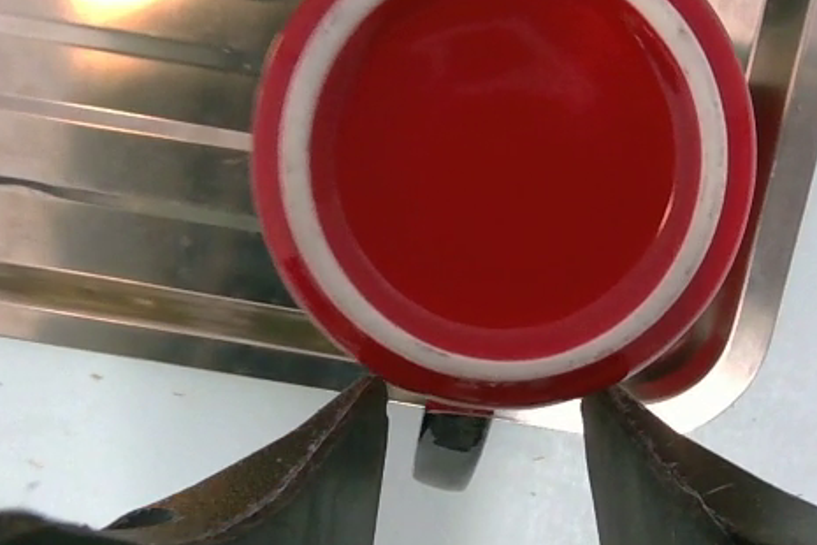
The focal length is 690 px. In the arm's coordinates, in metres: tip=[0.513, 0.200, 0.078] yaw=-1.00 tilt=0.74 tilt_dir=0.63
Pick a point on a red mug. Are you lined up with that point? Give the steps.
Red mug: at (503, 160)
Where the gripper would land if it went straight down: (483, 393)
Offset right in the image: about 0.006 m
Offset up in the image: about 0.048 m
Image right, in the arm's axes = (cos(yaw), sin(yaw)) = (cos(-1.00), sin(-1.00)) = (0.540, -0.841)
Image up, in the arm's axes = (-sin(yaw), cos(yaw)) = (0.841, 0.540)
Move = offset right * image right + offset up * image up = 0.006 * (0.540, -0.841) + 0.048 * (0.841, 0.540) = (0.044, 0.021) m
Goal = tip + move = (0.513, 0.200) + (0.044, 0.021) = (0.557, 0.221) m
Length of the move = sqrt(0.044^2 + 0.021^2) = 0.049 m
Lined up (within 0.02 m)? 0.049 >= 0.02, so no
